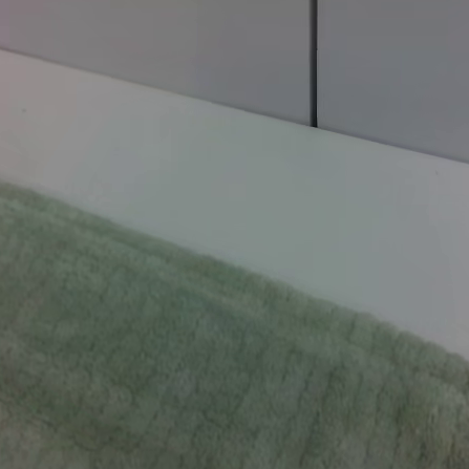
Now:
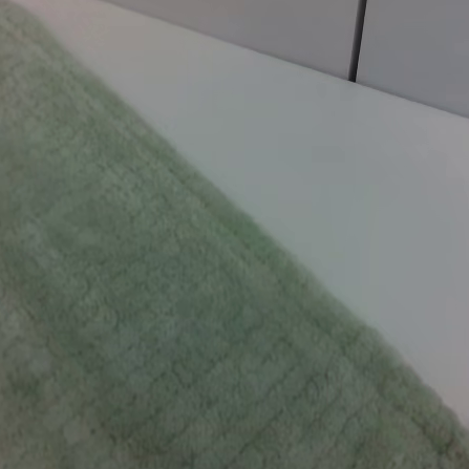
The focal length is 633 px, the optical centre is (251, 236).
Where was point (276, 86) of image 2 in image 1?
[241, 136]
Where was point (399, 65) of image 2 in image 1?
[356, 109]
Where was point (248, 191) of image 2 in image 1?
[216, 243]
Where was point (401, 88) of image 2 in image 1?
[361, 130]
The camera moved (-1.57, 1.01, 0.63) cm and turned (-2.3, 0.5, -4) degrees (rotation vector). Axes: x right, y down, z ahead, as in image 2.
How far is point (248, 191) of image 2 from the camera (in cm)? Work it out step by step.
In image 1: (216, 243)
Lens distortion: small
Without the rotation = (216, 243) rotated by (2.3, -0.5, 4) degrees = (211, 215)
Shift in x = 211 − 248 = -37 px
Pixels from centre = 211 − 251 = -40 px
Depth = (focal length × move right − pixels from centre × move ahead) ÷ shift = (633 × (-1.57) − (-40) × 0.63) ÷ (-37) = (-993.81 − (-25.2)) ÷ (-37) = -968.61 ÷ (-37) = 26.2 cm
